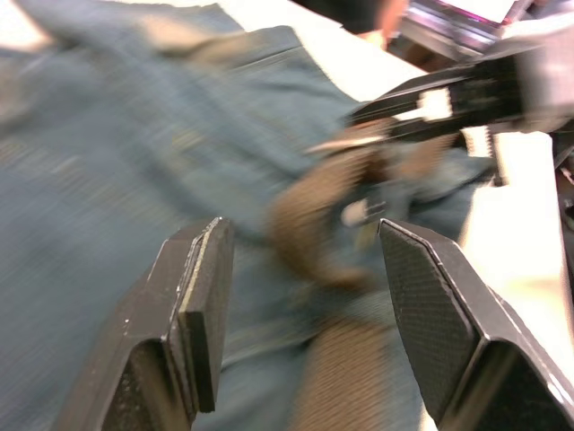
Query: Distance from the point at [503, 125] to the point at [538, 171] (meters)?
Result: 0.314 m
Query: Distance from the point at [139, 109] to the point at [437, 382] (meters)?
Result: 0.250 m
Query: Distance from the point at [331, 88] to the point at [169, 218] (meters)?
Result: 0.274 m
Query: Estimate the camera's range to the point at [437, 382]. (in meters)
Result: 0.067 m
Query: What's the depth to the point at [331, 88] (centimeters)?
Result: 39.9 cm
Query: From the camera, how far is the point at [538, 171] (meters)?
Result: 0.442 m
